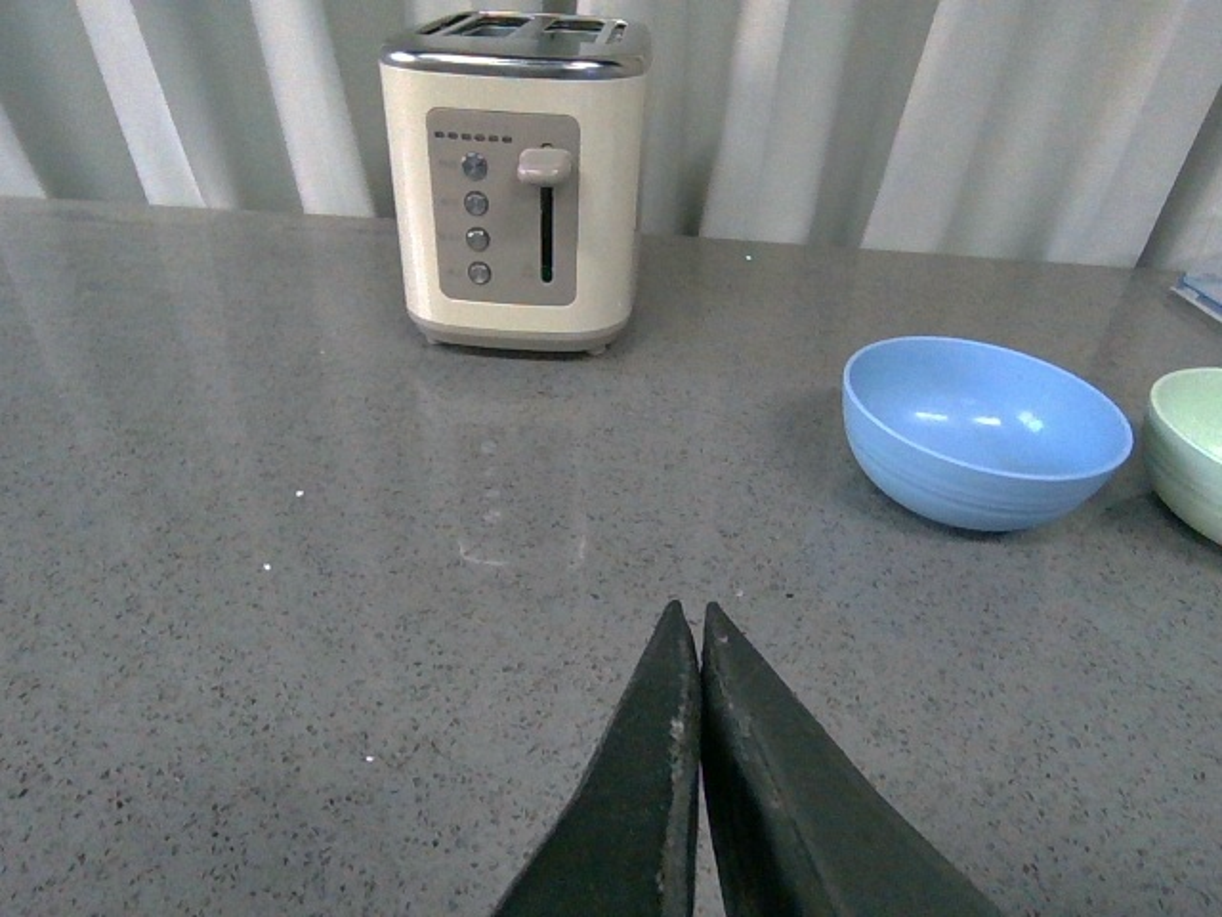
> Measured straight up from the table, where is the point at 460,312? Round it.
4 centimeters
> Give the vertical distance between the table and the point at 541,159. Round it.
13 centimeters
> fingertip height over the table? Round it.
15 centimeters
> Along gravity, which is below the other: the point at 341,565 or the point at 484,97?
the point at 341,565
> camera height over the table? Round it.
23 centimeters
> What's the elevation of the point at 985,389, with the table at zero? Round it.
4 centimeters
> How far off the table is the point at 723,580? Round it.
0 centimeters
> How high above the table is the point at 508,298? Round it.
5 centimeters
